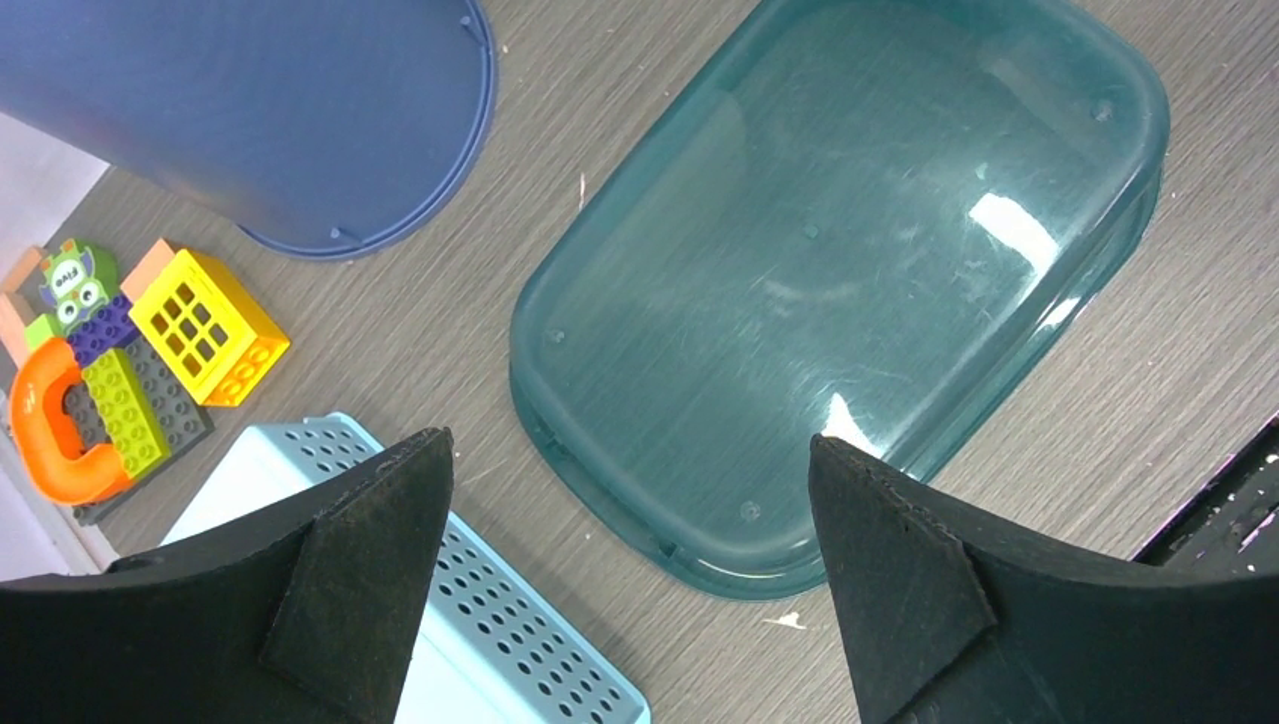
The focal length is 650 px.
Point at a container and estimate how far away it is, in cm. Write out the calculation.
Location: (858, 227)
Endpoints: (669, 108), (999, 402)
Apparent size = sqrt((999 - 669)^2 + (402 - 108)^2) = 442 px
Real size ≈ 26.1 cm
Distance from the camera = focal length * real size / apparent size = 650 * 26.1 / 442 = 38.4 cm
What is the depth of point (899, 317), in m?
0.37
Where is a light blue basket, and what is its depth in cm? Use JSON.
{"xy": [509, 667], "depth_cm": 32.9}
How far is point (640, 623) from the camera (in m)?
0.39
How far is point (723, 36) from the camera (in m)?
0.42
